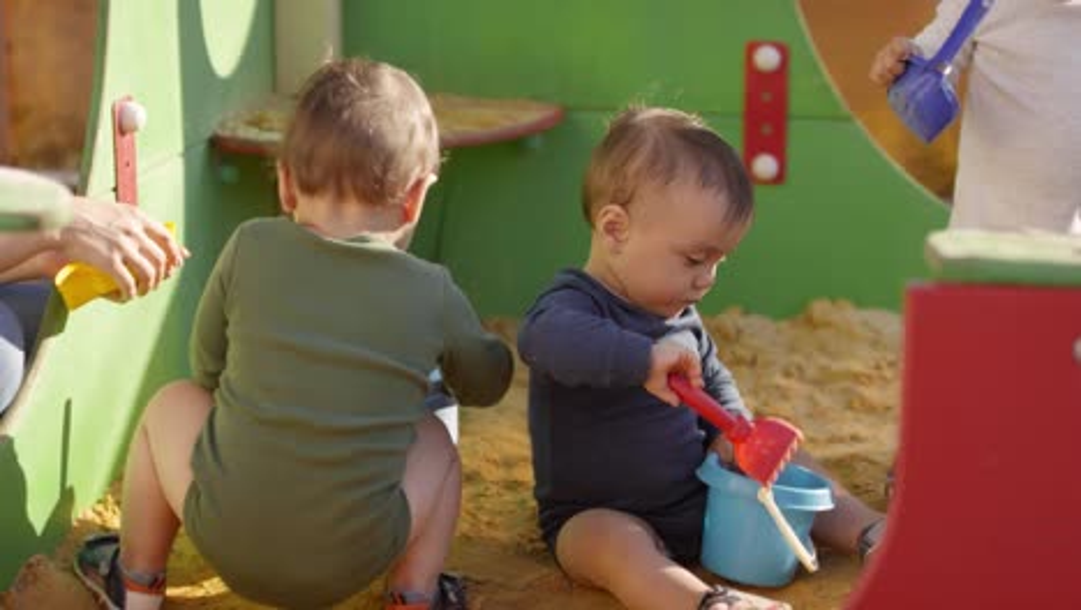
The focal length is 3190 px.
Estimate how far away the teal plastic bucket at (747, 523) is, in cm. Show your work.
Edge pixels: (705, 507), (833, 507)
Physical size ≈ 12.5 cm
Apparent size = 833 - 705 = 128 px
Depth = focal length × physical size / apparent size = 3190 × 12.5 / 128 = 311.5 cm
